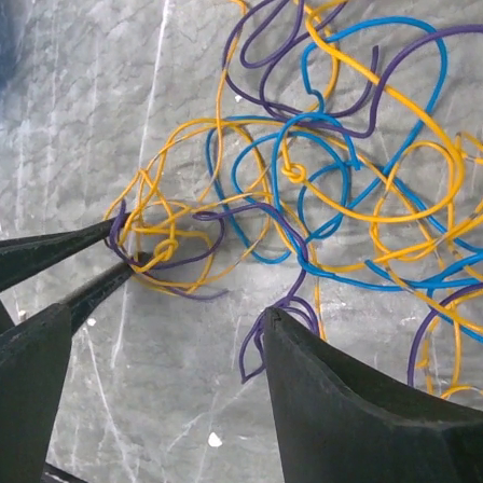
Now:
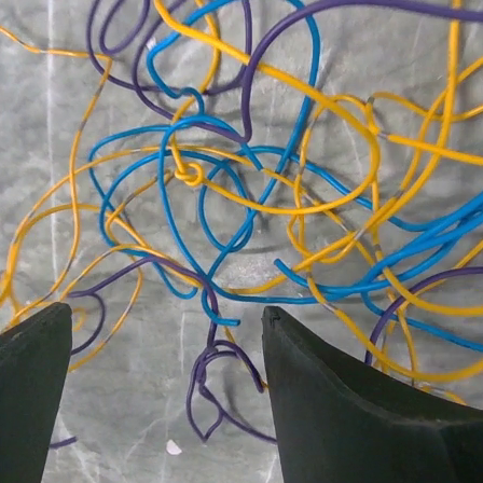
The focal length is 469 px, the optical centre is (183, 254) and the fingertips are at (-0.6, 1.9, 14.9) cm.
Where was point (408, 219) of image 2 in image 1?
[471, 243]
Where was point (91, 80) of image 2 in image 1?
[183, 120]
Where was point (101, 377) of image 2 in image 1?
[155, 373]
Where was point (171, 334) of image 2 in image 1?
[227, 335]
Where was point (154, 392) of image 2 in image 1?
[203, 388]
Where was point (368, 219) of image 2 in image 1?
[444, 232]
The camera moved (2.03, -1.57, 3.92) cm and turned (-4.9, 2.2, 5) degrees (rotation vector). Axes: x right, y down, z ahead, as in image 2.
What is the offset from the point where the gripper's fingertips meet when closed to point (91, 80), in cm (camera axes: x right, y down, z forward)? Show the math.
In image 1: (183, 120)
Lens distortion: small
Without the rotation = (183, 120) rotated by (4.9, -2.2, -5) degrees = (151, 77)
Disparity in x = 151 - 91 = 60 px
Pixels from centre = 151 - 183 = -32 px
Depth = (focal length * move right - pixels from centre * move ahead) / disparity = (469 * 2.03 - (-32) * 3.92) / 60 = (952.07 - (-125.44)) / 60 = 1077.51 / 60 = 18.0 cm
Right of the camera = (x - centre x) * depth / focal length = (91 - 183) * 18.0 / 469 = -3.5 cm
Down from the camera = (y - centre y) * depth / focal length = (80 - 254) * 18.0 / 469 = -6.7 cm
Offset = (right, down, depth) - fingertips = (-3.5, -6.7, 18.0) - (-0.6, 1.9, 14.9) = (-2.9, -8.6, 3.1) cm
Between the fingers? no
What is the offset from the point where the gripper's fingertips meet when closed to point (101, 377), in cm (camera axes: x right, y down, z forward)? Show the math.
In image 1: (155, 373)
Lens distortion: small
Without the rotation = (155, 373) rotated by (4.9, -2.2, -5) degrees = (146, 334)
Disparity in x = 146 - 101 = 45 px
Pixels from centre = 146 - 183 = -37 px
Depth = (focal length * move right - pixels from centre * move ahead) / disparity = (469 * 2.03 - (-37) * 3.92) / 45 = (952.07 - (-145.04)) / 45 = 1097.11 / 45 = 24.4 cm
Right of the camera = (x - centre x) * depth / focal length = (101 - 183) * 24.4 / 469 = -4.3 cm
Down from the camera = (y - centre y) * depth / focal length = (377 - 254) * 24.4 / 469 = 6.4 cm
Offset = (right, down, depth) - fingertips = (-4.3, 6.4, 24.4) - (-0.6, 1.9, 14.9) = (-3.7, 4.5, 9.5) cm
Between the fingers? no
